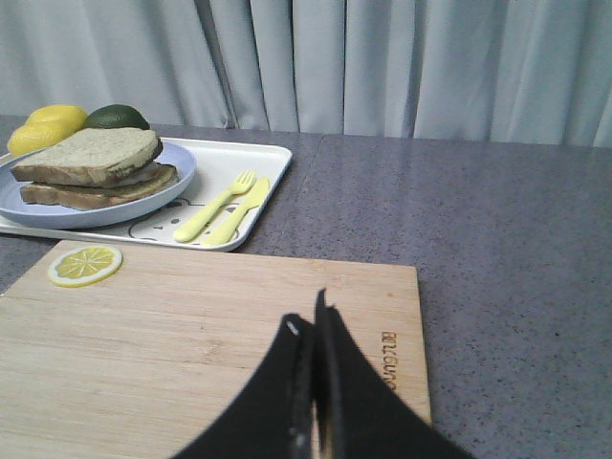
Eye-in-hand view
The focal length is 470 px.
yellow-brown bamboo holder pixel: Not visible
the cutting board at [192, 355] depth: 323 mm
